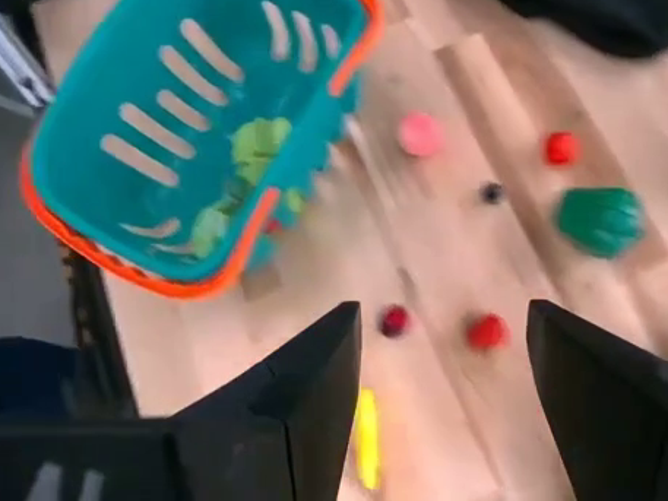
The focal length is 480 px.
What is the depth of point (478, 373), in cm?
33.1
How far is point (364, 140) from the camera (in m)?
0.378
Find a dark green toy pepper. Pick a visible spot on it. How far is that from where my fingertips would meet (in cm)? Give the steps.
Where the fingertips would meet: pixel (450, 319), depth ≈ 10.9 cm
Dark green toy pepper: pixel (598, 216), depth ≈ 31.3 cm
Forward = object depth − fingertip depth = 31.3 − 10.9 = 20.4 cm
Right of the fingertips ≈ 11.8 cm
Down from the fingertips ≈ -3.3 cm
Distance = √(forward² + right² + down²) = √(20.4² + 11.8² + (-3.3)²) = 23.8 cm
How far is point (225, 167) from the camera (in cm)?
38.3
